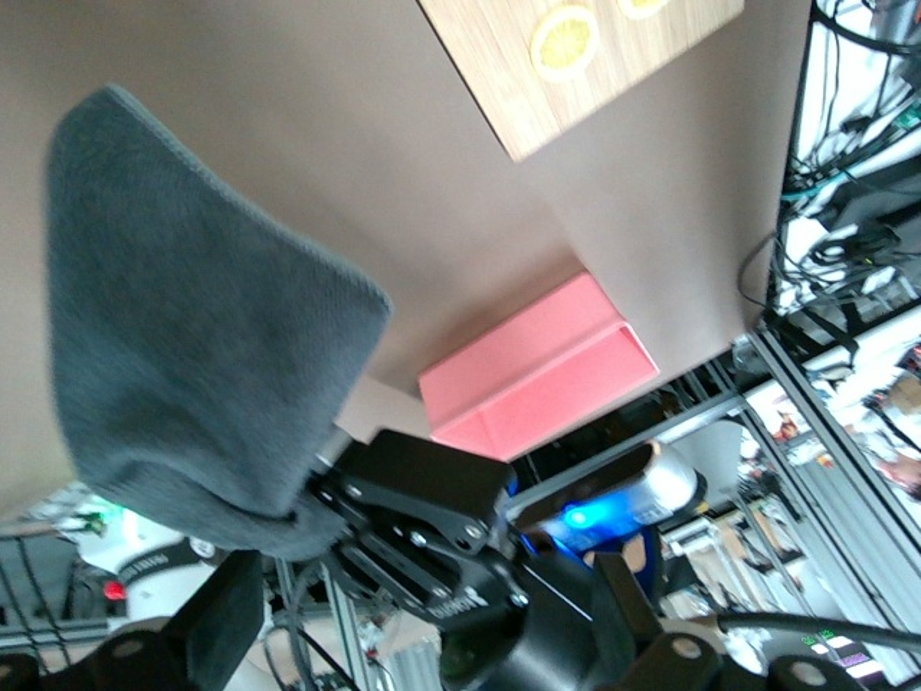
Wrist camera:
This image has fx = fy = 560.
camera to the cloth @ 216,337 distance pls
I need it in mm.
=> 194 mm
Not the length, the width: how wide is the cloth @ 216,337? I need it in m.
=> 0.11 m
